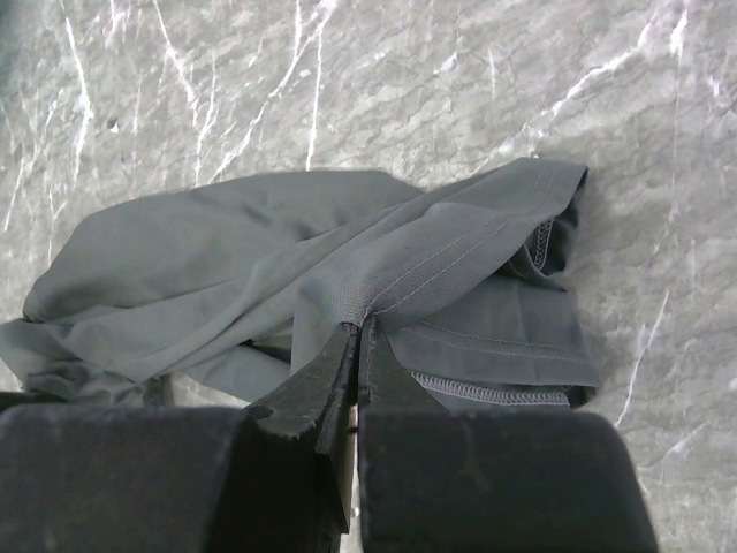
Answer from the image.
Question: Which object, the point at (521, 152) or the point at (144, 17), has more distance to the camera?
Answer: The point at (144, 17), it's more distant.

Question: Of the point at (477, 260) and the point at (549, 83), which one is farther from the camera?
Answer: The point at (549, 83), I'd say.

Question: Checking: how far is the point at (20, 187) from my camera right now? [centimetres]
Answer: Depth: 46.5 centimetres.

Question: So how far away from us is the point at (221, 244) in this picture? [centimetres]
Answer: Its depth is about 34.4 centimetres.

